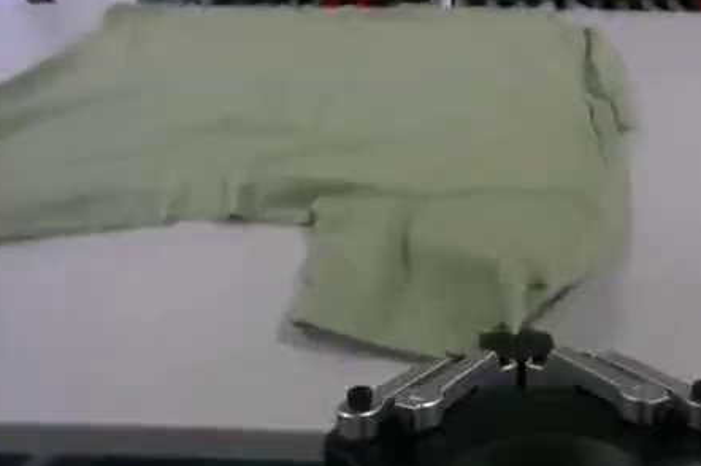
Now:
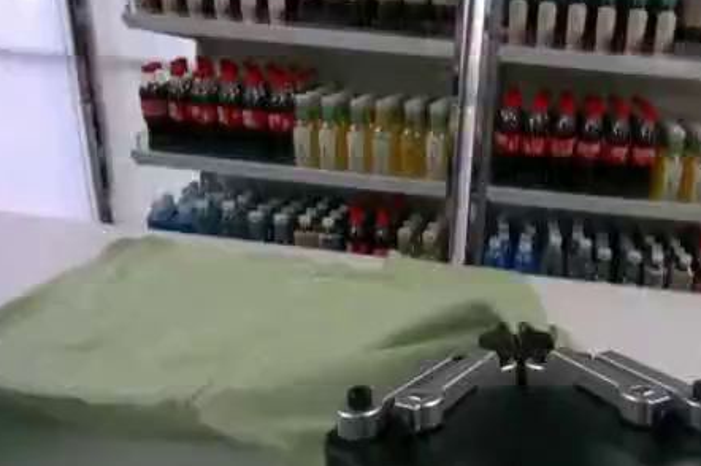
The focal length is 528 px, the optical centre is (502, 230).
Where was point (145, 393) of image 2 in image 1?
[188, 122]
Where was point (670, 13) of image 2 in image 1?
out of view
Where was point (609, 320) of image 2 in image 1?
[626, 40]
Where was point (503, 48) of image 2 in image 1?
out of view
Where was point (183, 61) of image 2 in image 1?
out of view
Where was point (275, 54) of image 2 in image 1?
out of view
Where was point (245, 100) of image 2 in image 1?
out of view
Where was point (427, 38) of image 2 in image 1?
out of view
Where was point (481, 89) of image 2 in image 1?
out of view
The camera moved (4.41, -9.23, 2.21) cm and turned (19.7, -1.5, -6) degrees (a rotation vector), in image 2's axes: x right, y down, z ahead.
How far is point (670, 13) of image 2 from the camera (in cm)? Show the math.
Same point in image 1: out of view, so can't triangulate
Depth ~ 127.2 cm
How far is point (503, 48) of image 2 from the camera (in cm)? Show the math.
Same point in image 1: out of view, so can't triangulate
Depth ~ 128.6 cm
